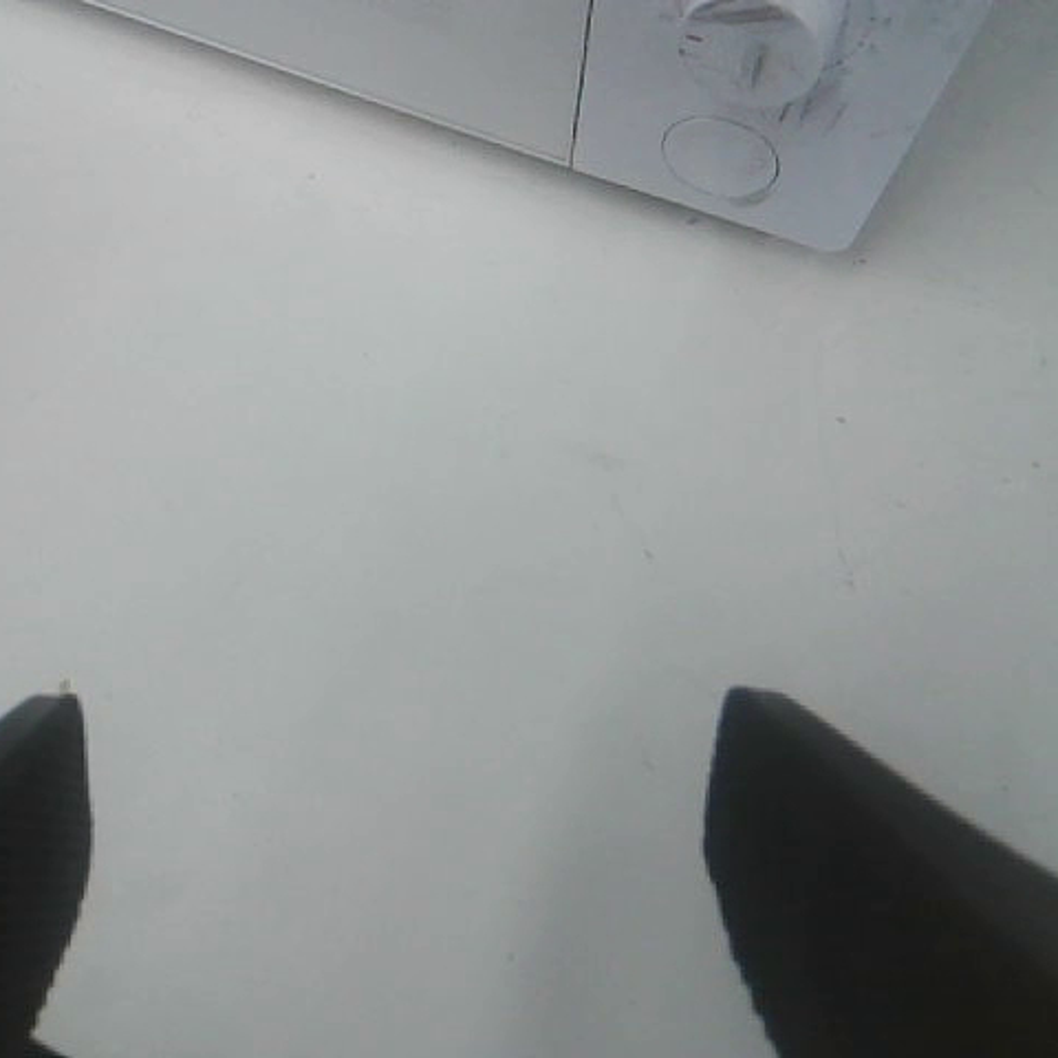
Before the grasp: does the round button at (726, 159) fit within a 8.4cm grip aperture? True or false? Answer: true
